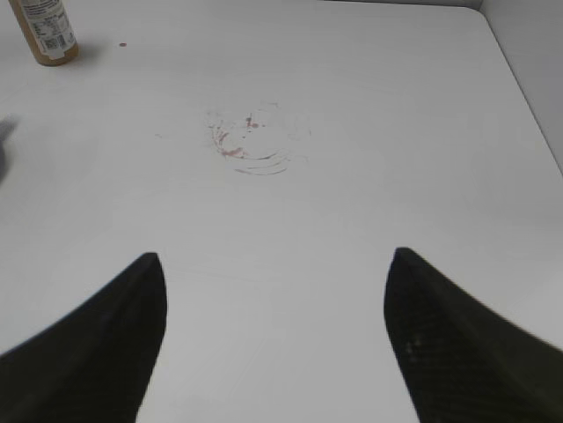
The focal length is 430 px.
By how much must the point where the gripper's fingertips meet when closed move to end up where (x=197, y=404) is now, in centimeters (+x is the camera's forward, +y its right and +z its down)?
(16.6, -5.5, 11.2)

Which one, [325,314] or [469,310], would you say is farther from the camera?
[325,314]

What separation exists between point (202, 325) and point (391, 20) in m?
0.48

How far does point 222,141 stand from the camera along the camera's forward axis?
0.44 metres

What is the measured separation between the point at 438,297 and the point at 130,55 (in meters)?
0.52

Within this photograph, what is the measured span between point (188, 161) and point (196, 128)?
0.05m

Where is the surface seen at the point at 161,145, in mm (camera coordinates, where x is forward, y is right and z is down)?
(431, -121, -50)

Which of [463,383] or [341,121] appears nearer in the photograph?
[463,383]

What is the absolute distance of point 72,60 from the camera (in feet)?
1.69

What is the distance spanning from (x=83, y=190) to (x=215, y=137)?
0.13 m

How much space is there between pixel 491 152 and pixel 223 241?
0.28 metres

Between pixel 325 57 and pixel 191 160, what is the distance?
0.759 feet

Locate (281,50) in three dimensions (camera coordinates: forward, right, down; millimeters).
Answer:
(545, -3, -183)

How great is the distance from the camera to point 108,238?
36.2cm

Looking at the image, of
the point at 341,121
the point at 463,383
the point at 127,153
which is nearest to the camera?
the point at 463,383

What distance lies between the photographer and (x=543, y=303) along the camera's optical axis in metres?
0.34

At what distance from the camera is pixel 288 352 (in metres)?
0.31

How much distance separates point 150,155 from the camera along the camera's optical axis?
42.3cm

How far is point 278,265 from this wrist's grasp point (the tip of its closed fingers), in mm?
233

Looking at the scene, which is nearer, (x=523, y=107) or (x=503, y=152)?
(x=503, y=152)

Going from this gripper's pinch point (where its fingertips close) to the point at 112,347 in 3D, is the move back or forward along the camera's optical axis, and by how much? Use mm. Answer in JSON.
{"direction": "back", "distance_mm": 37}

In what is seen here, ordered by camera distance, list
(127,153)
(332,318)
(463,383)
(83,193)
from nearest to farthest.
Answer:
(463,383) → (332,318) → (83,193) → (127,153)

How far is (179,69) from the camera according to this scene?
0.51m

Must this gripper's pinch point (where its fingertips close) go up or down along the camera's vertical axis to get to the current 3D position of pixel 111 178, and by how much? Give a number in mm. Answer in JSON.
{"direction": "up", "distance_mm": 42}

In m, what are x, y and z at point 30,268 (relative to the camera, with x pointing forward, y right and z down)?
(0.343, -0.199, 0.057)

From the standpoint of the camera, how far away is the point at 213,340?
12.31 inches

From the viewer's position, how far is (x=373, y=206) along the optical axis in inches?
15.46
